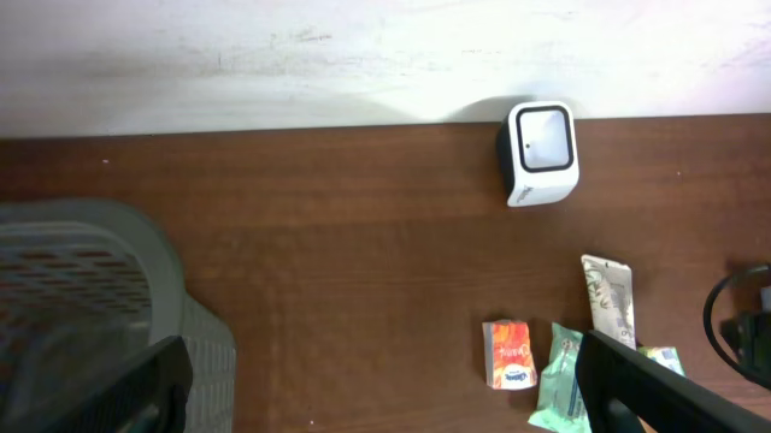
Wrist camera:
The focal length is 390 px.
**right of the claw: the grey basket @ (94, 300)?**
No

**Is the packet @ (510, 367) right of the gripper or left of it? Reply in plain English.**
Relative to my fingers, the packet @ (510, 367) is on my right.

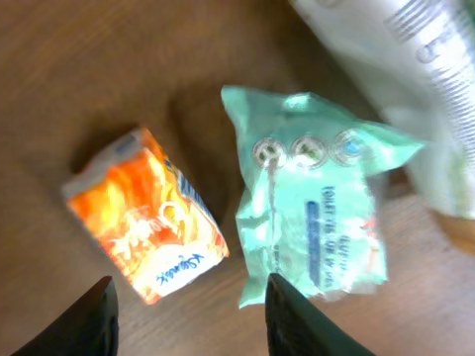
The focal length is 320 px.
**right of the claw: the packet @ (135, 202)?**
No

